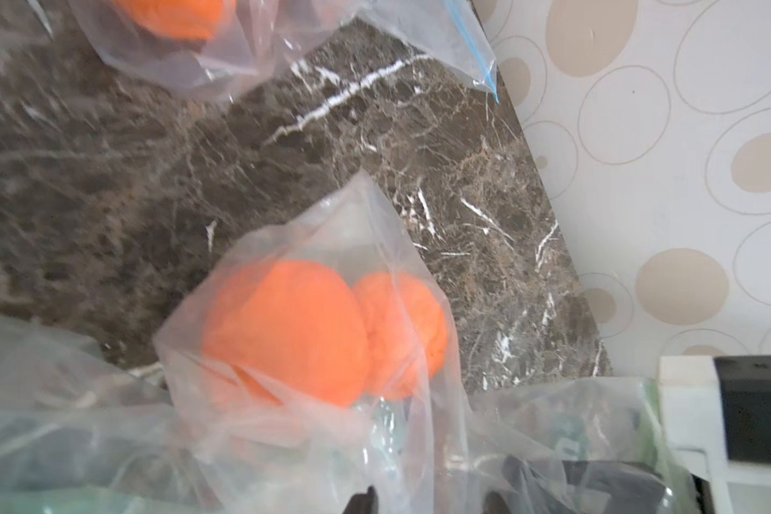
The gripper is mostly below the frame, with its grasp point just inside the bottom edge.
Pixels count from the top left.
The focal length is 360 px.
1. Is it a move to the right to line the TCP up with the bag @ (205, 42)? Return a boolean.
False
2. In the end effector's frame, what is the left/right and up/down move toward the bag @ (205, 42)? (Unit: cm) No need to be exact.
left by 10, up by 12
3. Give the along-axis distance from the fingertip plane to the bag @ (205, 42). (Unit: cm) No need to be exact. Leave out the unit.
14
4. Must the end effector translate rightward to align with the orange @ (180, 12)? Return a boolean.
False
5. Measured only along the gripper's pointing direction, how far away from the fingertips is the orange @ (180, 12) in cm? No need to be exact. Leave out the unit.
13
